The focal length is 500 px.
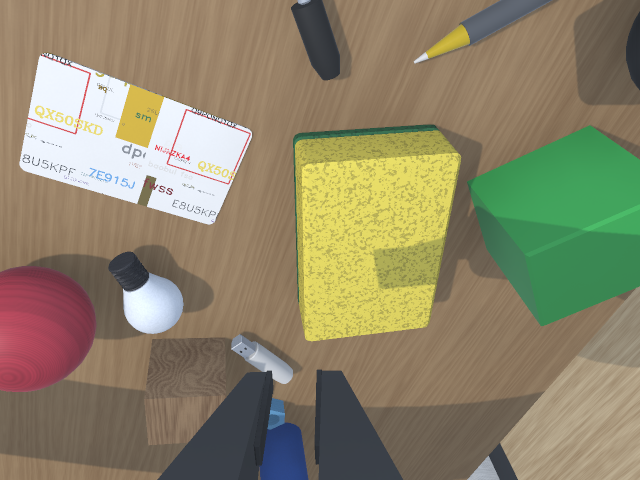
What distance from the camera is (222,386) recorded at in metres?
0.27

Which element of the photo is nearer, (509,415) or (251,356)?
(251,356)

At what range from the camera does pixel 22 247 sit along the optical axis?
0.24 meters

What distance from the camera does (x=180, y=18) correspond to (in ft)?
0.62

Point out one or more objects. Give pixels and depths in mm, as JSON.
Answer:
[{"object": "plug", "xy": [317, 37], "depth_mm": 190}, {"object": "sponge", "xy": [370, 227], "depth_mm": 223}, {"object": "cube", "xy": [183, 387], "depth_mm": 263}, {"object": "block", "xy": [564, 223], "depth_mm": 210}, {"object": "bulb", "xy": [146, 295], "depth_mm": 238}, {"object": "ball", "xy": [42, 327], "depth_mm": 209}]

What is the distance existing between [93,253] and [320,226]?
115mm

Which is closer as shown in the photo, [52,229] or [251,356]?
[52,229]

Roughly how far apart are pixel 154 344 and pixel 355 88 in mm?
178

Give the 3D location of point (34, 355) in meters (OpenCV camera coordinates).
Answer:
(-0.118, 0.048, 0.207)

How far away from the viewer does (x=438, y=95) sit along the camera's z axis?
0.23m

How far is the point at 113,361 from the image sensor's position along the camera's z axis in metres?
0.29

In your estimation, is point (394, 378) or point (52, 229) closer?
point (52, 229)

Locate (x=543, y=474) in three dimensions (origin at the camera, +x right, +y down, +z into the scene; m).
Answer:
(0.335, 0.352, 0.751)

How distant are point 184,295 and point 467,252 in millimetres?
160

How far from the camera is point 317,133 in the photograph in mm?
224

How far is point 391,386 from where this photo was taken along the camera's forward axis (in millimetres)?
351

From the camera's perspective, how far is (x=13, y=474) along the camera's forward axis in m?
0.34

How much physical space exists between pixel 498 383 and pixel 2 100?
35.0 centimetres
